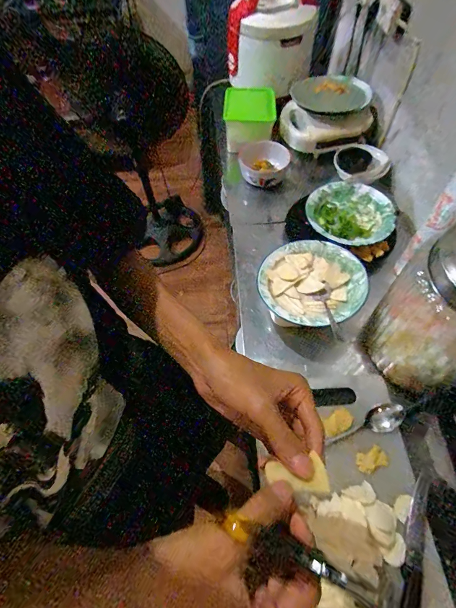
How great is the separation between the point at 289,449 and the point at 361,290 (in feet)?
1.471

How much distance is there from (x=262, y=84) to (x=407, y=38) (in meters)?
0.409

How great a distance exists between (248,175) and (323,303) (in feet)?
1.595

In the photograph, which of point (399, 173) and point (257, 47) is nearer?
point (399, 173)

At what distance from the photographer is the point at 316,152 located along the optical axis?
0.957 meters

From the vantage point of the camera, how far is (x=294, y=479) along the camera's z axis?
23.2 cm

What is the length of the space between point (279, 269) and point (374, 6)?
79.1 centimetres

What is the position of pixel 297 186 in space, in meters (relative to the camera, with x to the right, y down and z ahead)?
(0.230, -0.389, 1.042)

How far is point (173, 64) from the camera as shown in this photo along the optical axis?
112.9 centimetres

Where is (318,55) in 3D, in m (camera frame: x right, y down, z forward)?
(0.342, -0.944, 1.197)

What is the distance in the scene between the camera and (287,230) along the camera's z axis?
2.758 ft

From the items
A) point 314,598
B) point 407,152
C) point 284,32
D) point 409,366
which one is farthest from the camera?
point 284,32

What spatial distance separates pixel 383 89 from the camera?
0.897 meters

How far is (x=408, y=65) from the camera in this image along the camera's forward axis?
0.788 m

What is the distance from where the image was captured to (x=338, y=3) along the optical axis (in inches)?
39.14

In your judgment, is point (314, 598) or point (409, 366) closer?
point (314, 598)

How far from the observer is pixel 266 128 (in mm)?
938

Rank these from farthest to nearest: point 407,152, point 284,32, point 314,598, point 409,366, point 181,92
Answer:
point 181,92 > point 284,32 > point 407,152 > point 409,366 > point 314,598

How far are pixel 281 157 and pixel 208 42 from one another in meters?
0.524

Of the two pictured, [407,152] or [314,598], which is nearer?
[314,598]

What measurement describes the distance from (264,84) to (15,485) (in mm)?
1167

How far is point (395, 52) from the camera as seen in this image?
2.731 feet

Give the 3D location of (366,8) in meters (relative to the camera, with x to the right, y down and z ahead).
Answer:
(0.382, -0.815, 0.869)
